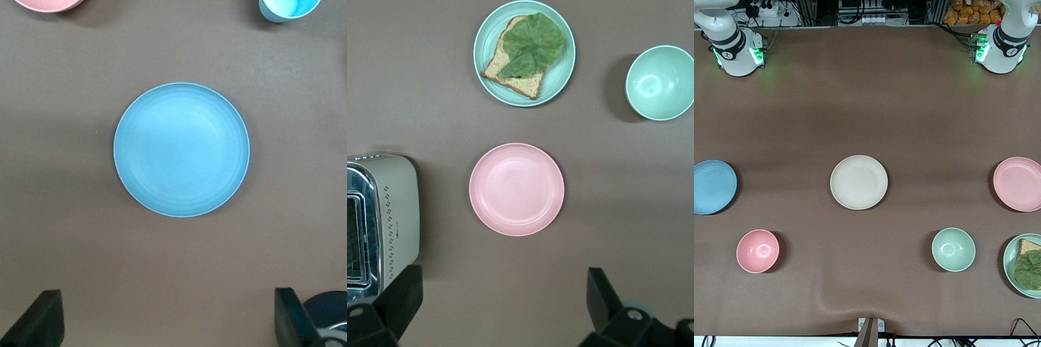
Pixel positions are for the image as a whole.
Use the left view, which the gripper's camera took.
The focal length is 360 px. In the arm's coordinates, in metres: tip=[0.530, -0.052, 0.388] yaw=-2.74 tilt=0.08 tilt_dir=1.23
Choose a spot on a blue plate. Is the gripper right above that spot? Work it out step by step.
Blue plate: pixel (181, 149)
Where the gripper would land: (197, 157)
Gap right in the image ≈ -0.024 m
Gap up in the image ≈ 0.013 m
Image right, in the arm's axes = (cos(yaw), sin(yaw)) = (cos(-2.74), sin(-2.74)) = (-0.920, -0.391)
Image up, in the arm's axes = (-sin(yaw), cos(yaw)) = (0.391, -0.920)
Move = gap right × image right + gap up × image up = -0.024 × (-0.920, -0.391) + 0.013 × (0.391, -0.920) = (0.027, -0.003) m
Goal = tip + move = (0.530, -0.052) + (0.027, -0.003) = (0.557, -0.055) m
Length of the move = √(0.027² + (-0.003)²) = 0.027 m
Lined up (within 0.02 m)? 0.027 ≥ 0.02, so no
